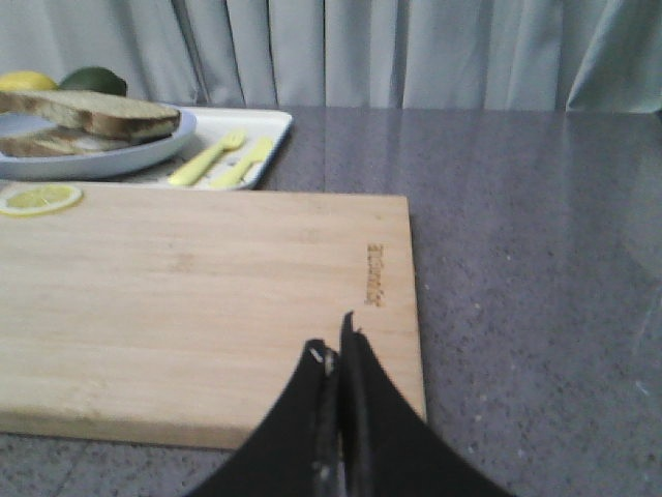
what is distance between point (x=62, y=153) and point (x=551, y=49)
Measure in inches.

I'd say 23.7 inches.

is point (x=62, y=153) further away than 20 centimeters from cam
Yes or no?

Yes

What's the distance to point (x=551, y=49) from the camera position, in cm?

It's about 68.0 centimeters away.

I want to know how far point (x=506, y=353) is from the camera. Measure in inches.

That's 10.5 inches.

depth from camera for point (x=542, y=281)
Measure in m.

Looks like 0.328 meters.

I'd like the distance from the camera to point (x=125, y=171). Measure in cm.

I'd estimate 46.3 centimeters.

